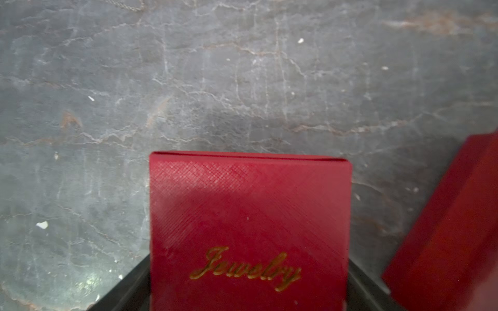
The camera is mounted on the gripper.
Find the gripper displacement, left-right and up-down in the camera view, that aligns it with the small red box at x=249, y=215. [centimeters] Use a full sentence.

Getting the TCP in line with the small red box at x=249, y=215 takes 0.2 centimetres right and 3.9 centimetres up.

